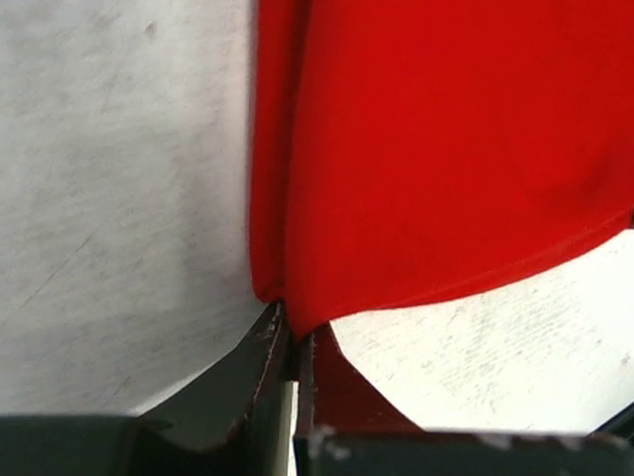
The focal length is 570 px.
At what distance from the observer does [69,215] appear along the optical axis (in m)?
0.108

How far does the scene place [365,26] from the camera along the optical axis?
12.3 centimetres

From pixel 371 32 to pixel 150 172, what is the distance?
57mm

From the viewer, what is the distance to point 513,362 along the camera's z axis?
0.811 feet

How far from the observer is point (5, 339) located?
111 mm

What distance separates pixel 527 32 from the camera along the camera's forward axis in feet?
0.498

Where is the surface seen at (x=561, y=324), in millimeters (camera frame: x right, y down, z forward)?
(114, 40, 259)

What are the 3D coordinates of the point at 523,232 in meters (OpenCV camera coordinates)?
(0.070, -0.002, 0.191)

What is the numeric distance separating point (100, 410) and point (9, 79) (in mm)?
78

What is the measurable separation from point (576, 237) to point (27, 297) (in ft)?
0.614

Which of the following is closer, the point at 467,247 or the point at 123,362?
the point at 123,362

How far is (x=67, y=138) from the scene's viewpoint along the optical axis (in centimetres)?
10.2

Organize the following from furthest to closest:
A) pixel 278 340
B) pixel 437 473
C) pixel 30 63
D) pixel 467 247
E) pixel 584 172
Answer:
pixel 584 172
pixel 467 247
pixel 278 340
pixel 30 63
pixel 437 473

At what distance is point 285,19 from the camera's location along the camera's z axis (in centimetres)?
11.4

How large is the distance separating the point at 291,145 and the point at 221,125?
0.018m

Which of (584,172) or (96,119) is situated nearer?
(96,119)

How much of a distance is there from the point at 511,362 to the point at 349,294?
123mm

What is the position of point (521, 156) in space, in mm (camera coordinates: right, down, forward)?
(63, -25, 174)

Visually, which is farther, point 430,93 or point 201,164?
point 430,93

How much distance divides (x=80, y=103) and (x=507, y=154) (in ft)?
0.398

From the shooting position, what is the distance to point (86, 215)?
11.0 centimetres

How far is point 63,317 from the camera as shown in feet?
0.382

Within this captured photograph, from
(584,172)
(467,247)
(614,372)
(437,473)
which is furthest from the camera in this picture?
(614,372)
